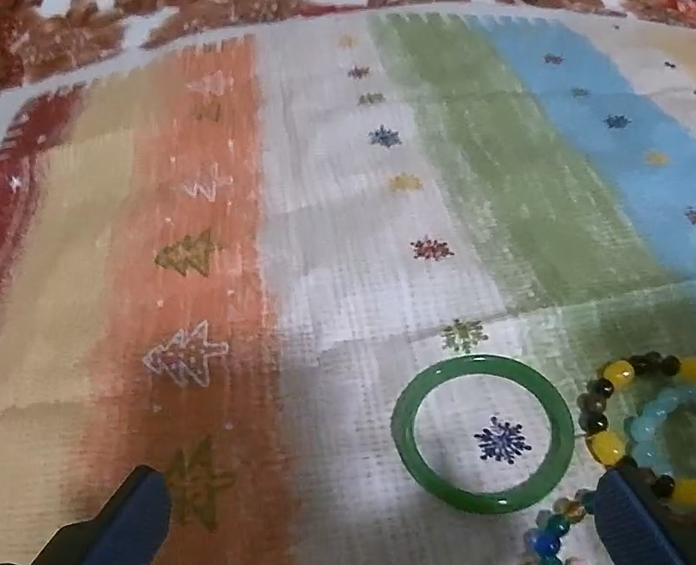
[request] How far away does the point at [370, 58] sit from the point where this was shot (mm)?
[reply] 447 millimeters
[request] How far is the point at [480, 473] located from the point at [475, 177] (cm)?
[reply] 19.5 centimeters
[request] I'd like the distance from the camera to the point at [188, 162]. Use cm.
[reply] 35.1 centimeters
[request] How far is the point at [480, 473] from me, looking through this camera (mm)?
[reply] 194 millimeters
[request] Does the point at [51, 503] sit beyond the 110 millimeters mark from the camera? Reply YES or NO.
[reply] YES
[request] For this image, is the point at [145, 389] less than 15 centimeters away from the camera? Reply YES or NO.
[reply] NO
